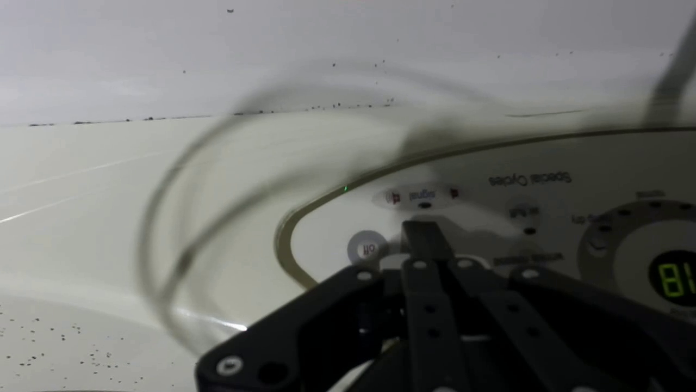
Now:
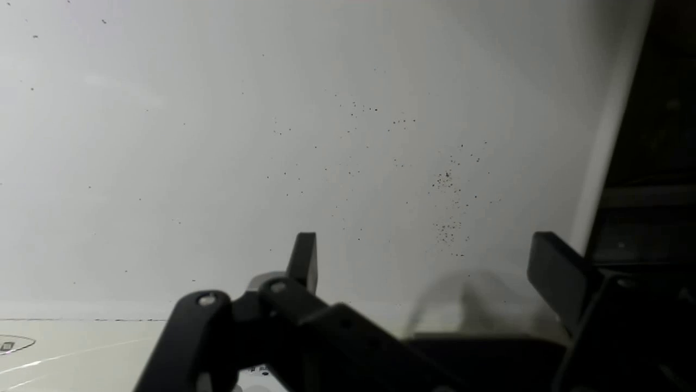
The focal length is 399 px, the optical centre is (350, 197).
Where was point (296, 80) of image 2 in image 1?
out of view
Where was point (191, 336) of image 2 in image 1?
on the gripper
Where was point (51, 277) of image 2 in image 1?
out of view
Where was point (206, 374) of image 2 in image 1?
on the gripper
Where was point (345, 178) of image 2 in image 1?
out of view
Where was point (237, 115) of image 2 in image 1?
out of view
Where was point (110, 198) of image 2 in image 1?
out of view
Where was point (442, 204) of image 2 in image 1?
out of view
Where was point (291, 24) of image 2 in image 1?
out of view
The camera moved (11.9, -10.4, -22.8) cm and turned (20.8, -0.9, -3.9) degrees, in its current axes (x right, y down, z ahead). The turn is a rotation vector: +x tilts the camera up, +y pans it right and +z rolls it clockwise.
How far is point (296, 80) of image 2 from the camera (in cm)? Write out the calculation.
Same point in image 1: out of view, so can't triangulate
Depth by eye ≈ 36.1 cm
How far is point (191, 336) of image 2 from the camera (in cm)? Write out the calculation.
Same point in image 1: it moves with the camera, so can't triangulate
Depth by eye ≈ 9.4 cm
